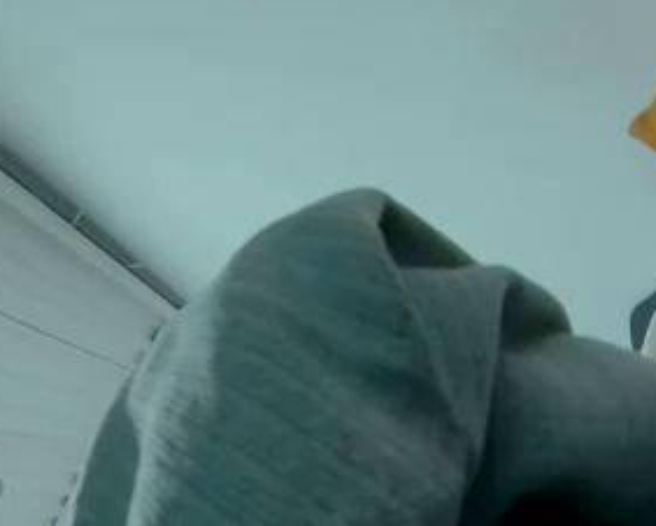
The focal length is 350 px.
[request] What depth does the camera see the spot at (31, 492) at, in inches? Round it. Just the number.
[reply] 66
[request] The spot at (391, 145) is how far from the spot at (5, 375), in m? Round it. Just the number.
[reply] 2.38
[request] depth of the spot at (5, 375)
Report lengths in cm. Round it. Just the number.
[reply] 149
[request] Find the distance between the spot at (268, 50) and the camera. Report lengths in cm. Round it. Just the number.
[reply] 53
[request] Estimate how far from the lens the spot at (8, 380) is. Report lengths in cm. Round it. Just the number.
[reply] 150
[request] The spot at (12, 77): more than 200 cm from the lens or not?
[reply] No.
